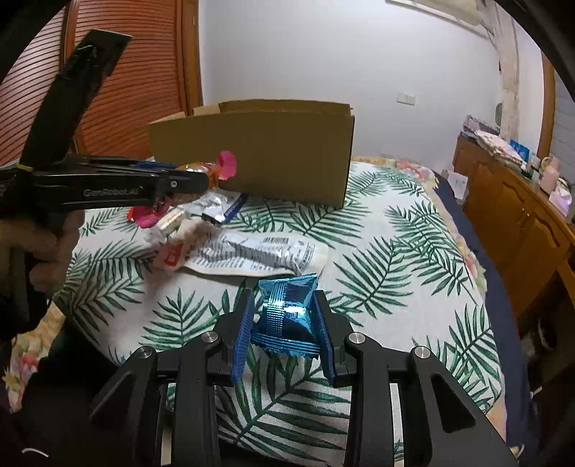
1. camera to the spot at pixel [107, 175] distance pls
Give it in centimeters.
8.4 centimeters.
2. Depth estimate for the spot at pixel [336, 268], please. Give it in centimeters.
The depth is 20.4 centimeters.
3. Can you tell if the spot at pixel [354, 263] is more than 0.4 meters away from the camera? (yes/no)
No
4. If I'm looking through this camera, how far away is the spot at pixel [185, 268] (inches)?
The camera is 8.0 inches from the spot at pixel [185, 268].
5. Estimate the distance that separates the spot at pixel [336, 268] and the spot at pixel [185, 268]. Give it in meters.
About 0.147 meters.
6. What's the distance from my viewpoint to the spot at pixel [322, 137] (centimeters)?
Its depth is about 22.9 centimeters.
